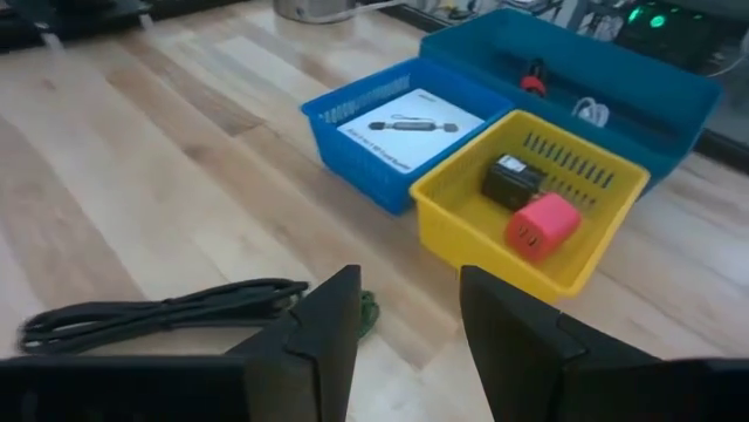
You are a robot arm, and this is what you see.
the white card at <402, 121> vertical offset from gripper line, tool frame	up by 14 mm
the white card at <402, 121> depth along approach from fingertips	247 mm
